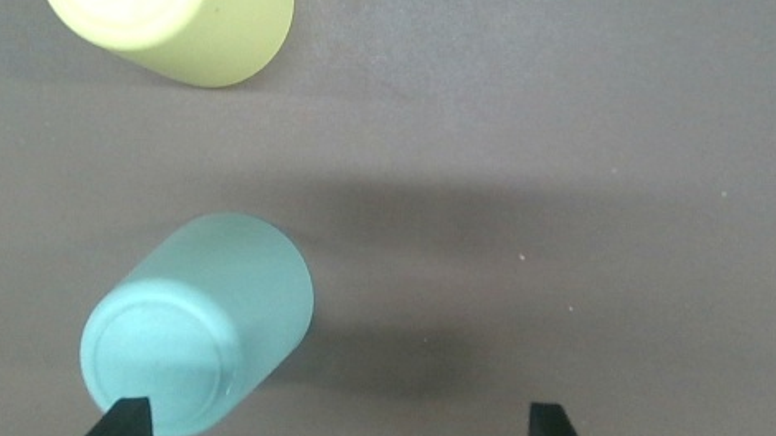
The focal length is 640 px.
If the mint cup were knocked straight sideways toward the closer of the photo's left and right edges, which edge would it head for, left or right?
left

Sliding the mint cup straight sideways out of the frame, which way is the shorter trip, left or right?
left

